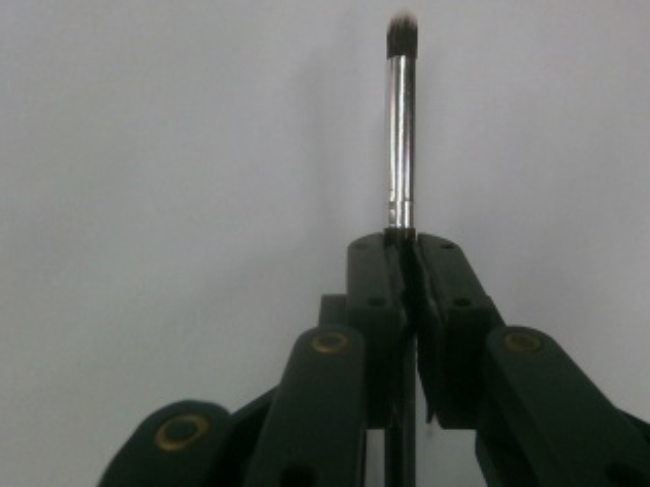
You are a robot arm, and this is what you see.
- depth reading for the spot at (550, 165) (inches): 5.7
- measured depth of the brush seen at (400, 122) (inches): 3.7
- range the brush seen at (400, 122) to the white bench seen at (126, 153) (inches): 3.2
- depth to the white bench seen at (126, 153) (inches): 5.2
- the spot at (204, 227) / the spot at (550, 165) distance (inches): 4.5
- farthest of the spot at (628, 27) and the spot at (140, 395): spot at (628, 27)
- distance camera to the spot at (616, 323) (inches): 5.4
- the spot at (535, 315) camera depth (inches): 5.3
